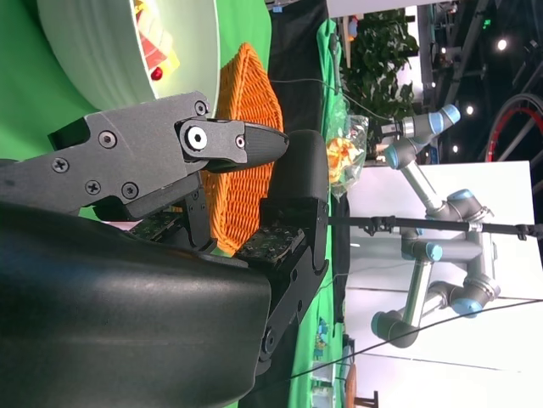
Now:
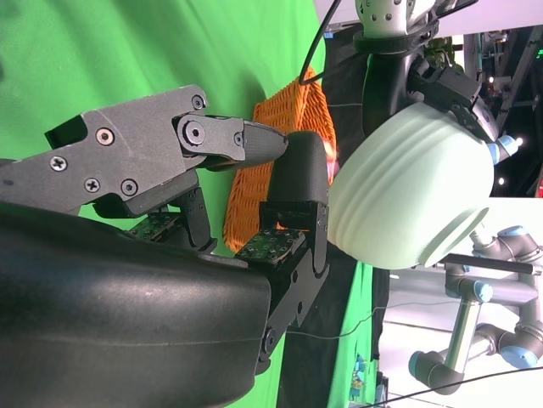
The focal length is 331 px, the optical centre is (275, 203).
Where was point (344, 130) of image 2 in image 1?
[298, 106]
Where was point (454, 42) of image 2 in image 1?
[407, 14]
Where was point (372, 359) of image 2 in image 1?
[336, 323]
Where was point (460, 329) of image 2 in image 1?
[415, 288]
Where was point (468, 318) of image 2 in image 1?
[422, 277]
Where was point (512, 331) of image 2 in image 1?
[460, 285]
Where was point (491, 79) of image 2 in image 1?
[443, 50]
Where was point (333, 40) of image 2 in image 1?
[282, 14]
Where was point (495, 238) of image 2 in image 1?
[444, 202]
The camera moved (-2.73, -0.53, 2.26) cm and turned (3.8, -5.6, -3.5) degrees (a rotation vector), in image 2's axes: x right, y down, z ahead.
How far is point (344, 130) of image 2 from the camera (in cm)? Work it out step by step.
Same point in image 1: (298, 106)
Lens distortion: small
Without the rotation = (298, 106) rotated by (-3.8, 5.6, 3.5) degrees = (335, 131)
Parallax in x = 335 - 344 = -9 px, too small to triangulate
Depth by eye ~ 103.5 cm
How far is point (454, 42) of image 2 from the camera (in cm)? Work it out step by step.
Same point in image 1: (407, 14)
Lens distortion: small
Without the rotation = (407, 14) rotated by (-3.8, 5.6, 3.5) degrees = (452, 44)
Parallax in x = 452 - 454 = -2 px, too small to triangulate
Depth by eye ~ 419.5 cm
